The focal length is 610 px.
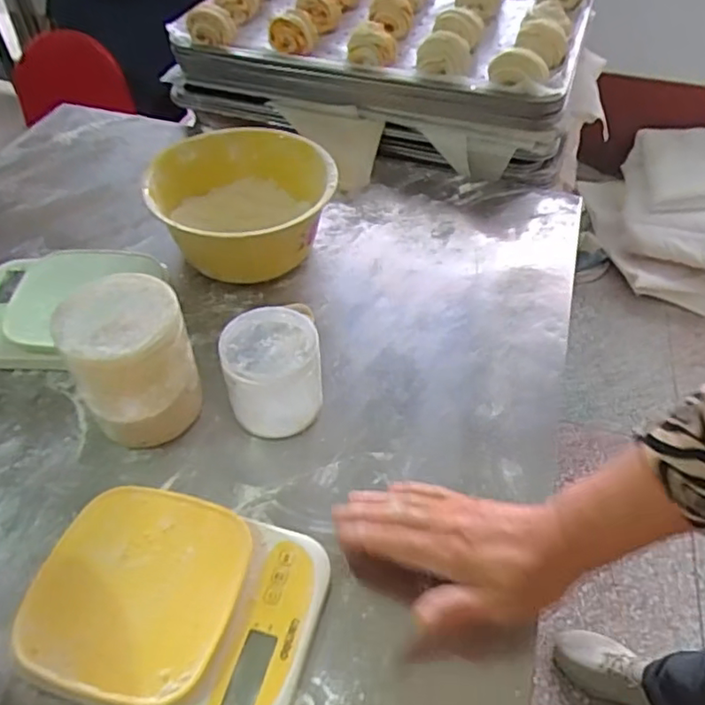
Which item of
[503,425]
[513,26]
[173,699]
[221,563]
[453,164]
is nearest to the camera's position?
[173,699]

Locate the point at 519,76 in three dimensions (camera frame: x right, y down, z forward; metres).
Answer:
(0.213, -0.352, 0.778)

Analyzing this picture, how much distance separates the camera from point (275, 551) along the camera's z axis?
18.12 inches

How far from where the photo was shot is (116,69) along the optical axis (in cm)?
172.4

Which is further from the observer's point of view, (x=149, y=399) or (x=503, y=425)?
(x=503, y=425)

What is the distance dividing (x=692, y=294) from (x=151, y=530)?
5.538 feet

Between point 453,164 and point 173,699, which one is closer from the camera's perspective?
point 173,699

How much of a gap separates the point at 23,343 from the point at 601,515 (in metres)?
0.526

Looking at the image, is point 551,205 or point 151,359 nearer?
point 151,359

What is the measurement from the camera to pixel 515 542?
0.413 metres

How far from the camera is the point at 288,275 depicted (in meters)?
0.690

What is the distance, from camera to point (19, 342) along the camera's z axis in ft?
1.913

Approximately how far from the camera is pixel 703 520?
370mm

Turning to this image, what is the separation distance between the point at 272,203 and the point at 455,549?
1.568ft

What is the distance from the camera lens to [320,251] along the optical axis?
0.724 meters

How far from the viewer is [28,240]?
0.734m

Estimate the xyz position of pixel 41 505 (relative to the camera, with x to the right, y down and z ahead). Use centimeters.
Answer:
(-25.8, 12.7, 50.5)

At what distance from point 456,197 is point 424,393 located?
336mm

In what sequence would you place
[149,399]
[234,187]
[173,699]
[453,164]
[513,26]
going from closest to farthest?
[173,699] → [149,399] → [234,187] → [453,164] → [513,26]

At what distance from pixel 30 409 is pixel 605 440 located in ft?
4.141

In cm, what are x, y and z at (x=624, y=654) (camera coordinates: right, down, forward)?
(48.7, 54.0, 108.9)

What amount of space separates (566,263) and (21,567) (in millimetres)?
616

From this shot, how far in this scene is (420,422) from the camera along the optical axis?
0.563 meters
